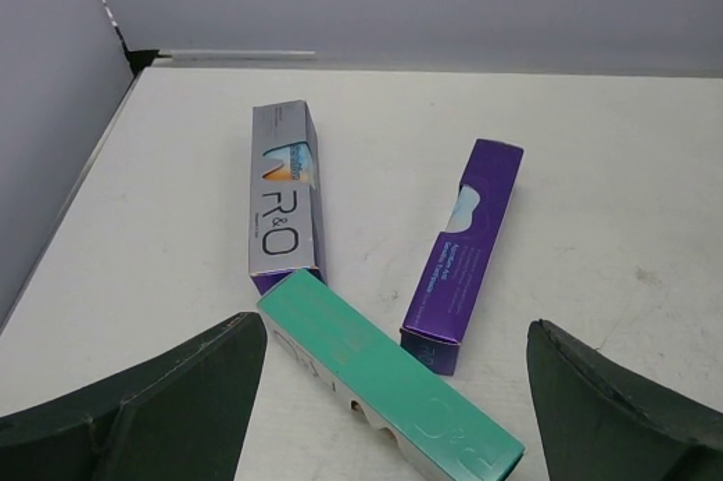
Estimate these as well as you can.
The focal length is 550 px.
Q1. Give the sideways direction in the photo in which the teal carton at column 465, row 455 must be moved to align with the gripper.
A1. left

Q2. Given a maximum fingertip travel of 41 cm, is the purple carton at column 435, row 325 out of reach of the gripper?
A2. No

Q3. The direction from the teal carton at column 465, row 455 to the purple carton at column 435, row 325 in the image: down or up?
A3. up

